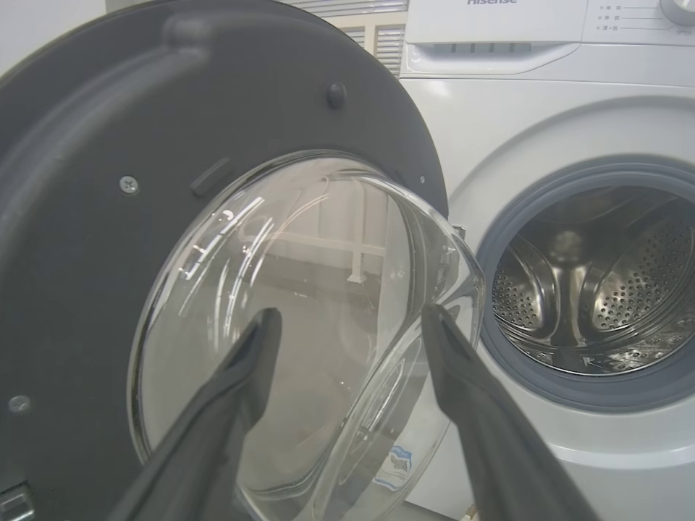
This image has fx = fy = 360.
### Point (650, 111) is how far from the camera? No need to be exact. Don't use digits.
thirty-four centimetres

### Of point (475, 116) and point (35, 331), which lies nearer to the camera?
point (35, 331)

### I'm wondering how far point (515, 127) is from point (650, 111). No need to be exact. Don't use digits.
thirteen centimetres

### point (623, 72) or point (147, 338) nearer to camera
point (147, 338)

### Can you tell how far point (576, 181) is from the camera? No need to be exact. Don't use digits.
thirty-eight centimetres

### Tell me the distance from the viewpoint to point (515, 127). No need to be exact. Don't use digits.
thirty-nine centimetres

